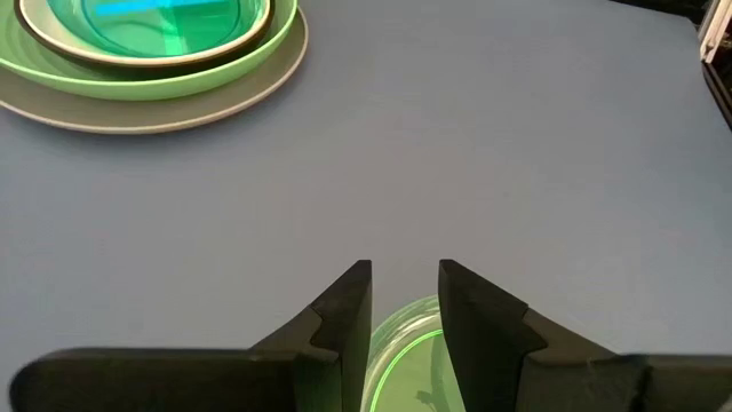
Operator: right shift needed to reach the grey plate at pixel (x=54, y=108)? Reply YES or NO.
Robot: NO
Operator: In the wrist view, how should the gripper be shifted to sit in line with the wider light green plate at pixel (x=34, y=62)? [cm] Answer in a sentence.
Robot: Slide 24.3 centimetres left and 6.4 centimetres up.
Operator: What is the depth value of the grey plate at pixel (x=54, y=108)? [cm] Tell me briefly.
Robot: Somewhere near 25.4 centimetres.
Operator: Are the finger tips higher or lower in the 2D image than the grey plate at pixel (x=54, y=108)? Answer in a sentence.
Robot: In the 2D image, the finger tips appear lower than the grey plate at pixel (x=54, y=108).
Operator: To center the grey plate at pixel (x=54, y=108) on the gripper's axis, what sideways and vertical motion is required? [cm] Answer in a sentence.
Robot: Move 22.9 centimetres left and 3.5 centimetres up.
